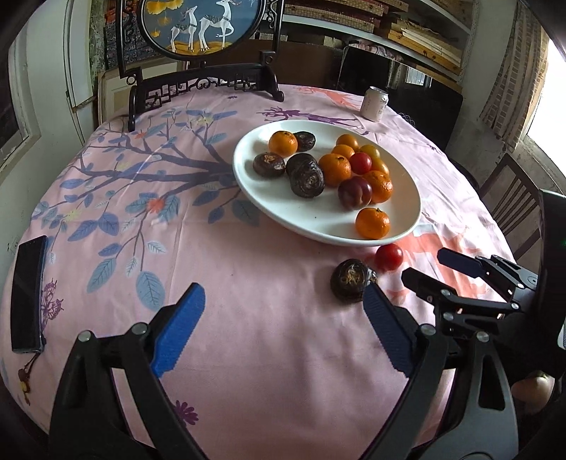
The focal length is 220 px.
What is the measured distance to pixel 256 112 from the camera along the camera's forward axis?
41.1cm

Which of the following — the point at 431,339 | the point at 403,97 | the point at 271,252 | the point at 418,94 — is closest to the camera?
the point at 431,339

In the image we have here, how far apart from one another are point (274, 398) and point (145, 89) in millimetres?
589

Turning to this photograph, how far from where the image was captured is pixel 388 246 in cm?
20.4

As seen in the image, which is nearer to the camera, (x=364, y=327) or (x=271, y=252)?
(x=364, y=327)

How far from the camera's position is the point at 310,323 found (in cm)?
17.1

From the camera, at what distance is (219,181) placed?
10.41 inches

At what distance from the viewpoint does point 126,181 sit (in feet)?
0.816

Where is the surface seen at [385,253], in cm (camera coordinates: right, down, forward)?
(10.3, 2.4, 20.1)

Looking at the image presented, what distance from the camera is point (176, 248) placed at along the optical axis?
0.197 m

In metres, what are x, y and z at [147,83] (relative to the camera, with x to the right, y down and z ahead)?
(-0.312, -0.333, 0.340)

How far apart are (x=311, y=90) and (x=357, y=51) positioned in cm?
63.5

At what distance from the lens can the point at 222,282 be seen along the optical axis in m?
0.183

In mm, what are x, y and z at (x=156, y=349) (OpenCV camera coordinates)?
(-47, 45, 62)

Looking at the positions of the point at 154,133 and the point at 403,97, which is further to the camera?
the point at 403,97

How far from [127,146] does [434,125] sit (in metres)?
1.832

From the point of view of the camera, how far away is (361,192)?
23.0cm

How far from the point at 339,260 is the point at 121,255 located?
0.228m

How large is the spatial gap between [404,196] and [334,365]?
236 millimetres

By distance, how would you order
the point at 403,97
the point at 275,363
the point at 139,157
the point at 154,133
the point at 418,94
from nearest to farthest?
the point at 275,363 < the point at 139,157 < the point at 154,133 < the point at 418,94 < the point at 403,97

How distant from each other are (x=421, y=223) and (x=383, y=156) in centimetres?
12.8

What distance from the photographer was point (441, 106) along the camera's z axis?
1.093 m
